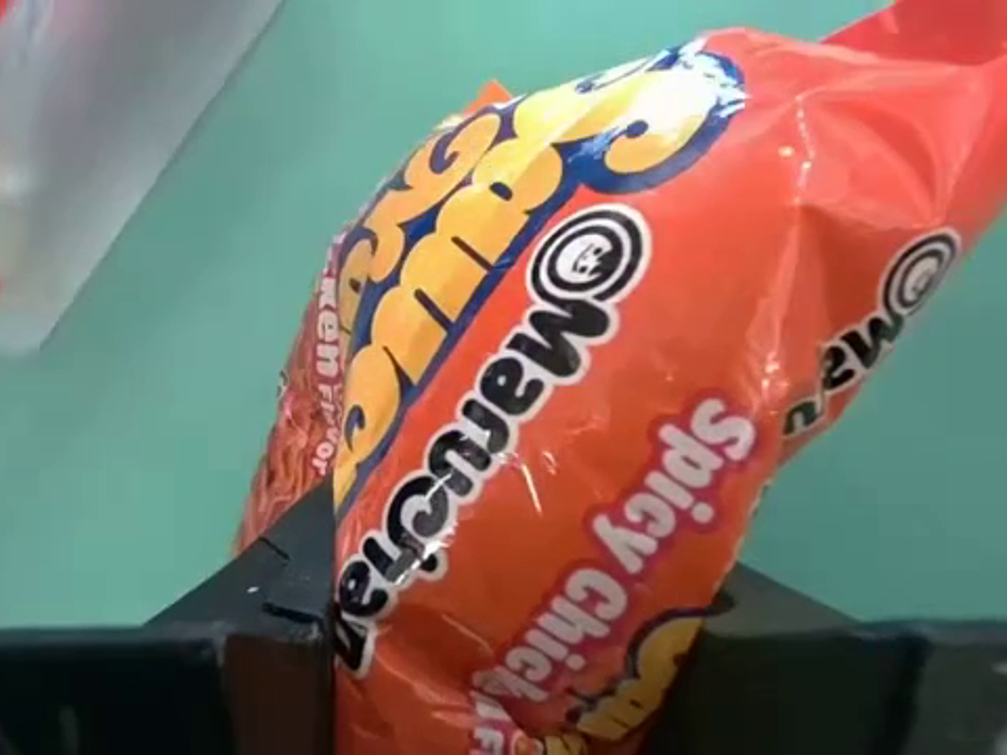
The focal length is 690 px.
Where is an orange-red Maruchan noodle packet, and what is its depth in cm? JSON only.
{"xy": [649, 254], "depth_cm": 6.0}
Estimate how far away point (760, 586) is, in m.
0.07
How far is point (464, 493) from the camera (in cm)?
6.4
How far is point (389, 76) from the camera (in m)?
0.21
